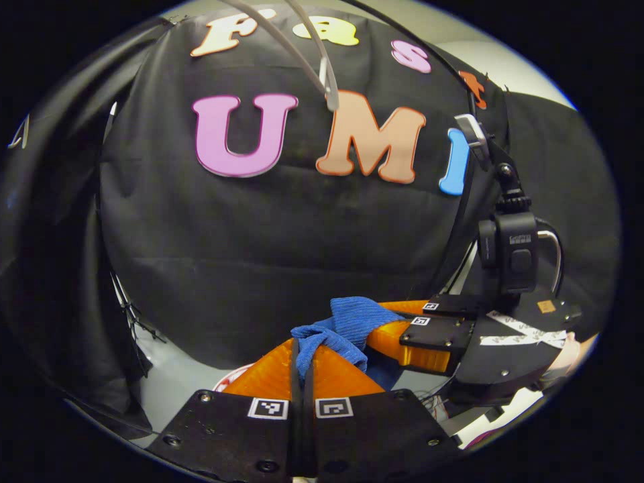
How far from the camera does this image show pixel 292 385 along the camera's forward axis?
7.5 cm

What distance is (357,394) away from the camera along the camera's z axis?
0.222ft

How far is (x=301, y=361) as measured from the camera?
0.100 m

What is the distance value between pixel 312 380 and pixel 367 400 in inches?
1.30

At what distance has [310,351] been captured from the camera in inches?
4.35

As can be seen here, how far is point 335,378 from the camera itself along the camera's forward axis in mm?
83

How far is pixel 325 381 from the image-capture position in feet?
0.262

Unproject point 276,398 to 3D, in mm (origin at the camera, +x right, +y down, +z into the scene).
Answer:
(-17, 72, 63)

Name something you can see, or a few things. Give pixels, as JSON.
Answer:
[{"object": "blue cloth", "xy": [352, 322]}]

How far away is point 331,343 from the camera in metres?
0.127

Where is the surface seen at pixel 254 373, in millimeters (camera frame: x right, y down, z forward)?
(-32, 75, 84)

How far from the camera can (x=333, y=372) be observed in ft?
0.289
